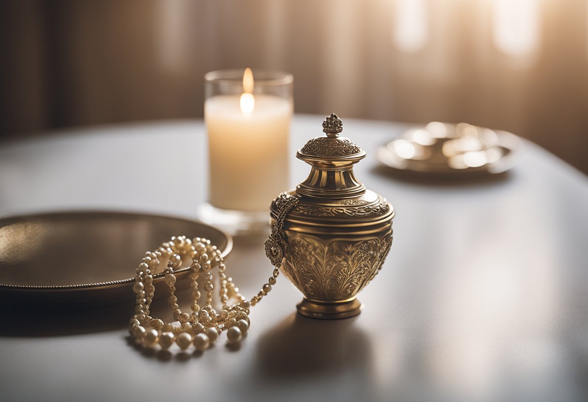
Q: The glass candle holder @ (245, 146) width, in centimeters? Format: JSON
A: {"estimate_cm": 6.6}
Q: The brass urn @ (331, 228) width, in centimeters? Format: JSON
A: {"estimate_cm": 7.5}
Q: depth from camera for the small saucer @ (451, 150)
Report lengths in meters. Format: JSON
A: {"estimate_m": 1.171}
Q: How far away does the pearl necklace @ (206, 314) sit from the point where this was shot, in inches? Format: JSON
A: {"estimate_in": 27.5}
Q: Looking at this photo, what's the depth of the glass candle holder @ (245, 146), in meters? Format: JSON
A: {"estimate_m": 0.901}
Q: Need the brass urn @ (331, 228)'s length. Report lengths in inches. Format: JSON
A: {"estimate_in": 5.0}
